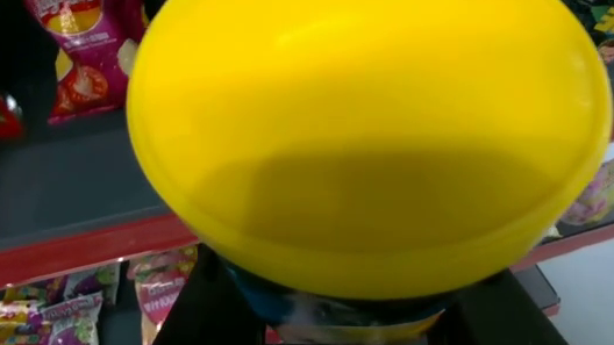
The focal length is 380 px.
Work out how far the spot at (130, 285) is from the camera's viewpoint. Use millimeters. Digits only.
Answer:
744
need distance the spot at (4, 194) to the spot at (130, 285)
Use millimeters. Digits only.
Answer:
401
I'd like the distance from the camera to the spot at (588, 207). Use millimeters. Digits only.
Answer:
788
Give the depth of the spot at (102, 339) relative to the camera. Use millimeters. Digits only.
Answer:
687
How much farther than the spot at (25, 263) is the spot at (118, 115) from the camera in millimeters? Digits only.
Answer:
116
Tell me the distance between the spot at (118, 115) and the spot at (19, 170). Use millimeters. Digits only.
Answer:
122
